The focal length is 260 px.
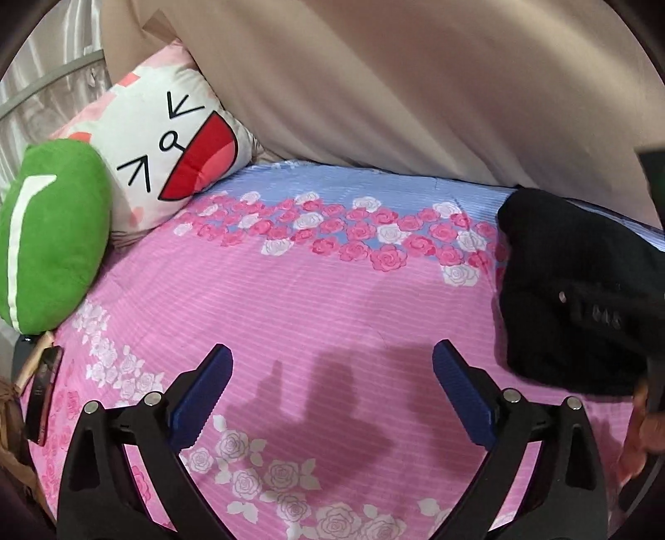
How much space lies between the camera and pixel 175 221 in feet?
1.263

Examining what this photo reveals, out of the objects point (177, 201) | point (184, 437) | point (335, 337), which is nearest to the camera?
point (184, 437)

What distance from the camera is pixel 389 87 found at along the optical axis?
0.840 ft

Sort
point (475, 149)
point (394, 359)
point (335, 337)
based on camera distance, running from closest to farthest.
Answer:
point (394, 359) → point (335, 337) → point (475, 149)

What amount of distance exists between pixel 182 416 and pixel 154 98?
491 millimetres

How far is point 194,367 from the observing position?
0.172 metres

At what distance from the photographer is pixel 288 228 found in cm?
30.2

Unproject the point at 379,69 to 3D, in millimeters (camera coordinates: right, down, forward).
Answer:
(59, -246, 240)

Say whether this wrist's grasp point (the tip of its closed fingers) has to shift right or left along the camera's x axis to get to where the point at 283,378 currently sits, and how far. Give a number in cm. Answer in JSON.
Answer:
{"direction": "left", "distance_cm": 3.2}

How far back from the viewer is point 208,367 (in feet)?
0.285

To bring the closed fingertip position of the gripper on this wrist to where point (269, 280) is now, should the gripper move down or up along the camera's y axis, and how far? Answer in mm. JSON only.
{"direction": "up", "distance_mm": 25}

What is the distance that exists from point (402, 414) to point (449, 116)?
12.55 inches

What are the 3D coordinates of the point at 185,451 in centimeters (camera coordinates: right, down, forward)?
(-10.0, 12.4, 12.0)

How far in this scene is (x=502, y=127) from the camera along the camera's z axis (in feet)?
0.723

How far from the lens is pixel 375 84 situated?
0.854 feet

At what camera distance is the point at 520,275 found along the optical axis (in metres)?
0.158

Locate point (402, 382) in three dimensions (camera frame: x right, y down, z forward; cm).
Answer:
(4.5, 7.1, 14.7)

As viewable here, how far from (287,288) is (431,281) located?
0.411ft

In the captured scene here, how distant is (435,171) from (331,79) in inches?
7.82

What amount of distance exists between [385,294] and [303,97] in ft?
1.009

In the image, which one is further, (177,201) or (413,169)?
(177,201)

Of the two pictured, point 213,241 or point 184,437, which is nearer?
point 184,437

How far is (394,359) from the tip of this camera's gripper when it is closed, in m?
0.058

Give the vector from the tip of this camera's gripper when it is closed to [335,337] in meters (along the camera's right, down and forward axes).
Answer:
(0.003, 0.014, 0.050)

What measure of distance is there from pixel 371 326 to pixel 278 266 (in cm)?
11.6

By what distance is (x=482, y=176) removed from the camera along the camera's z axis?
12.04 inches

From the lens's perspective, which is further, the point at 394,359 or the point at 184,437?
the point at 394,359
